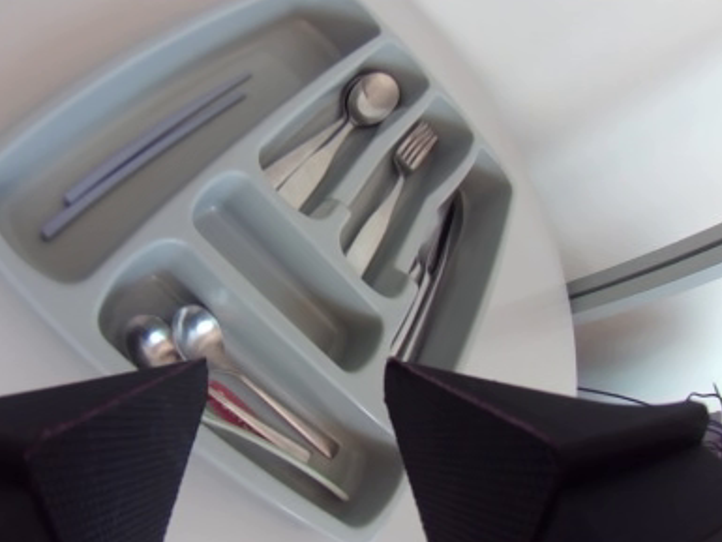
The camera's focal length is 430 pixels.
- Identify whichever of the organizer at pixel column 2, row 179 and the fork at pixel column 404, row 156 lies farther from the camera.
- the fork
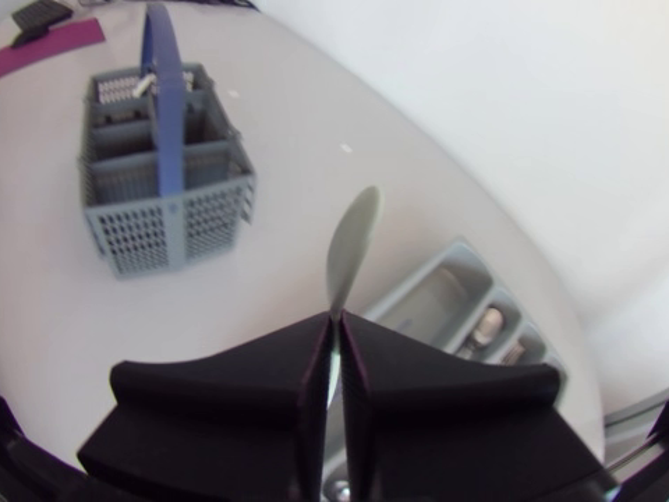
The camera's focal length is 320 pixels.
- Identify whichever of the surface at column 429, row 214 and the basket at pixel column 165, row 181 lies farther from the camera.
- the surface at column 429, row 214
